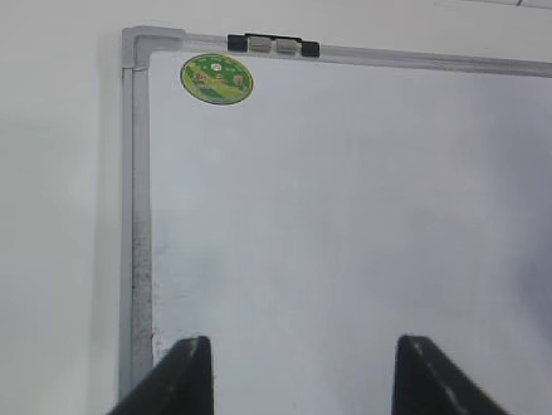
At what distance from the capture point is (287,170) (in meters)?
0.43

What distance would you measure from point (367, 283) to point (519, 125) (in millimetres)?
222

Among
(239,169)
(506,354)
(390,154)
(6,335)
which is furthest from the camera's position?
(390,154)

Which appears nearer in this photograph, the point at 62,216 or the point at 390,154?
the point at 62,216

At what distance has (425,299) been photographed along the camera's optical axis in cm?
38.8

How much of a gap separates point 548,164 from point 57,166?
0.37m

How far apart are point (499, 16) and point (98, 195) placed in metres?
0.43

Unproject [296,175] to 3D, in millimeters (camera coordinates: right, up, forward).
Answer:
(14, 22, 428)

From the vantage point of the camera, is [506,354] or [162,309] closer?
[162,309]

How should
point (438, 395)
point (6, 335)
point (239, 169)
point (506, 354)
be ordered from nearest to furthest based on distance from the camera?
1. point (438, 395)
2. point (6, 335)
3. point (506, 354)
4. point (239, 169)

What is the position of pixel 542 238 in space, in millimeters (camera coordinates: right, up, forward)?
(191, -22, 439)

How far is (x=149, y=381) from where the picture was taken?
9.7 centimetres

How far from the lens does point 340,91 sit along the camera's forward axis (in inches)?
19.23

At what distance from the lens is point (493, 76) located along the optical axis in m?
0.54

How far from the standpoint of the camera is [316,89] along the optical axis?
483mm

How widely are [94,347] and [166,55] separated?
0.23m

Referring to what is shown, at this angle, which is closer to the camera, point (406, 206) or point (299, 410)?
point (299, 410)

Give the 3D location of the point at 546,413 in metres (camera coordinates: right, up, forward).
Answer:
(0.158, -0.120, 0.359)

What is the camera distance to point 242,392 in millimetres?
331

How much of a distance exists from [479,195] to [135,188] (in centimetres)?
24.6

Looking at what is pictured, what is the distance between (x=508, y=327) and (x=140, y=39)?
1.084ft

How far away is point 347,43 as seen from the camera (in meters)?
0.53

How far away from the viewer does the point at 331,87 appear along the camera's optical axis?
19.24 inches
